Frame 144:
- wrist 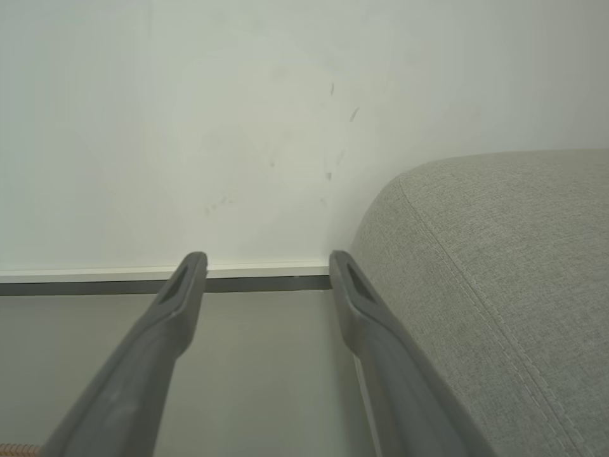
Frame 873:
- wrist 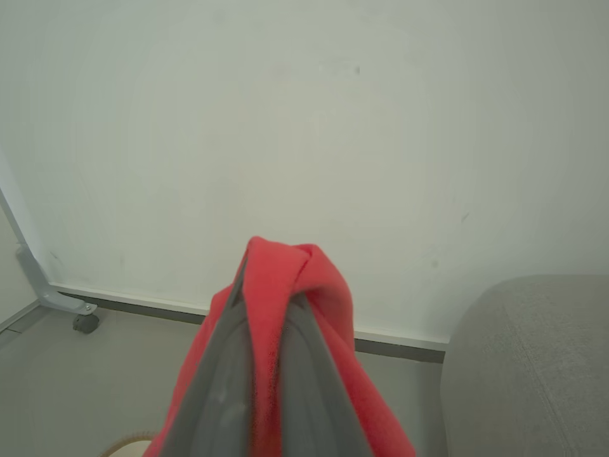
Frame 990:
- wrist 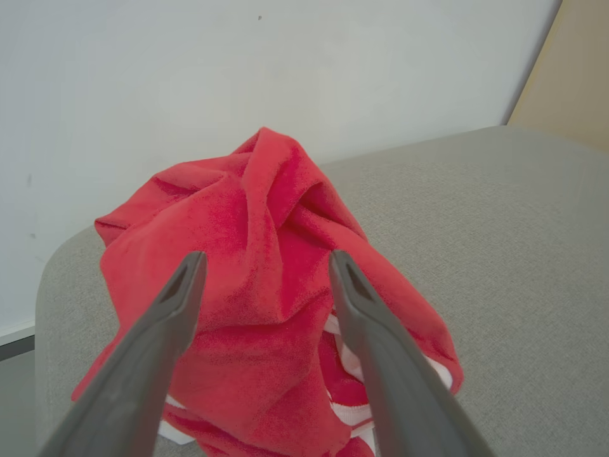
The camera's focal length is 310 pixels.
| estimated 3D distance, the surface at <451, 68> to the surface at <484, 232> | 476 mm |
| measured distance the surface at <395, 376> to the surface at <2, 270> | 641 mm |
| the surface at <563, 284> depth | 281 mm |
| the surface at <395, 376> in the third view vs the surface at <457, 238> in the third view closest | The surface at <395, 376> in the third view |
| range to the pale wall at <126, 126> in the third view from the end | 442 mm |
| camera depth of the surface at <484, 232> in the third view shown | 336 mm |
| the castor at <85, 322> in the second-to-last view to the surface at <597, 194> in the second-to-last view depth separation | 305 mm |
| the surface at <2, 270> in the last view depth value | 446 mm |
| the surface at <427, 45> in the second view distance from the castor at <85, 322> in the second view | 992 mm |
